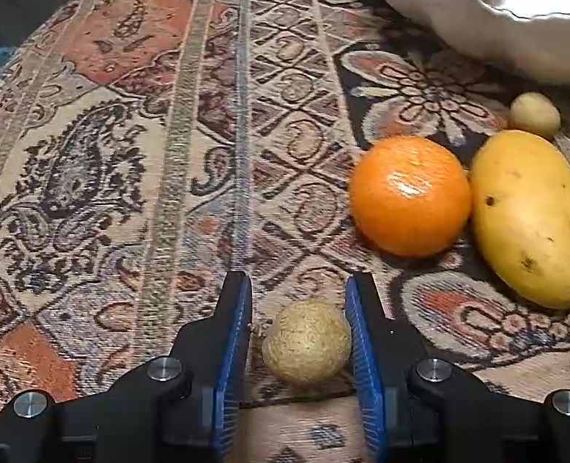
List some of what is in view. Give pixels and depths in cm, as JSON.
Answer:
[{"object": "small tan fruit", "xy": [305, 341], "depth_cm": 10.8}]

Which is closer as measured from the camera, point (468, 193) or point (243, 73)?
point (468, 193)

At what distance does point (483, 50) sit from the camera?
20.4cm

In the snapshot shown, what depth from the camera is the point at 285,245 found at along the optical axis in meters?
0.173

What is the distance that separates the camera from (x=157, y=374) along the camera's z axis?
0.257 ft

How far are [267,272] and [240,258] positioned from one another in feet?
0.039

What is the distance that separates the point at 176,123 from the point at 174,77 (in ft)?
0.141

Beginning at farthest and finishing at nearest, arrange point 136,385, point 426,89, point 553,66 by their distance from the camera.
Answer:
point 426,89 > point 553,66 > point 136,385

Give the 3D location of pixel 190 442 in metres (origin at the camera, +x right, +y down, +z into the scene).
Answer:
(-0.015, 0.035, 0.067)

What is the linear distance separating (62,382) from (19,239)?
0.073 meters

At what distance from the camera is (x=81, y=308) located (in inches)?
6.22

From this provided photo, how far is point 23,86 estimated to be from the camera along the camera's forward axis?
24.8 centimetres

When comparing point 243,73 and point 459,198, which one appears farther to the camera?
point 243,73

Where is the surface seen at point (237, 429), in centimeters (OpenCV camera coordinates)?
(-1.5, 6.3, 13.2)

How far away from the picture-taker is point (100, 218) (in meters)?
0.182

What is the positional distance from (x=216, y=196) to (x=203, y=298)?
1.87 inches

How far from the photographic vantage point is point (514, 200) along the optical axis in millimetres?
144

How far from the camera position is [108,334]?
0.152 metres
